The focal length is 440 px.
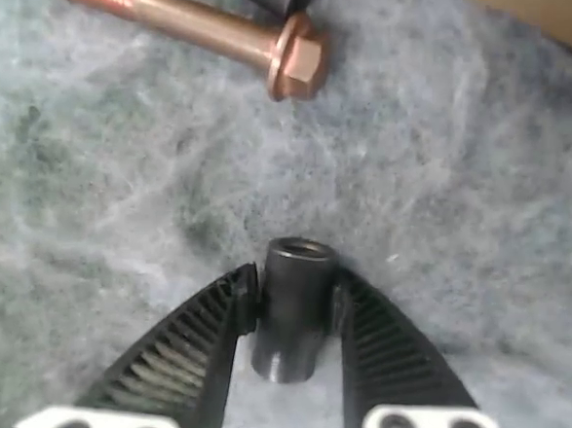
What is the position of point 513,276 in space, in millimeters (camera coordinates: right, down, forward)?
(68, 19, 130)

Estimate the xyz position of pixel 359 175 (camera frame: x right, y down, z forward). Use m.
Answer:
(0.022, -0.012, 0.134)

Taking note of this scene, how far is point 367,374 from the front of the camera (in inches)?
3.48

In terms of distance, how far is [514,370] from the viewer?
0.14 metres

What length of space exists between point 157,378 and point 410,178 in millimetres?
88

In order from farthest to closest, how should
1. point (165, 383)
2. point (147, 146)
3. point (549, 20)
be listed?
1. point (147, 146)
2. point (549, 20)
3. point (165, 383)

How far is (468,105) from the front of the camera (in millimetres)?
125

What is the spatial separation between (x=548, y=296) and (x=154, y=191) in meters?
0.13

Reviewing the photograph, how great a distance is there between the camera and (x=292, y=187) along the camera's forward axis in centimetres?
13.8

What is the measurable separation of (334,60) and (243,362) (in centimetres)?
10.3

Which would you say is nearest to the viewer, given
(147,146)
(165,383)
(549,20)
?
(165,383)

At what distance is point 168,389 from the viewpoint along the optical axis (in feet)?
0.28

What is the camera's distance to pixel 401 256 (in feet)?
0.44

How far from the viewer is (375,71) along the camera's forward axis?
12.8cm

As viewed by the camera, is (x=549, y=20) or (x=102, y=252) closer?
(x=549, y=20)

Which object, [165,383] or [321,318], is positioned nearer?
[165,383]

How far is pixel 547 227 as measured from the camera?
0.13 m

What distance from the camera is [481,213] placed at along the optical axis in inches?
5.07

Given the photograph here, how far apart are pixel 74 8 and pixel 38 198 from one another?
0.06 metres

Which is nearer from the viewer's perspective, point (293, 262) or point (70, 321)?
point (293, 262)

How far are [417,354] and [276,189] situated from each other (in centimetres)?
6.7

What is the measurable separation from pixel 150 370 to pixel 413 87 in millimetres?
101

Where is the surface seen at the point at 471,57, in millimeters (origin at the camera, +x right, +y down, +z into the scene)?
(52, -44, 122)
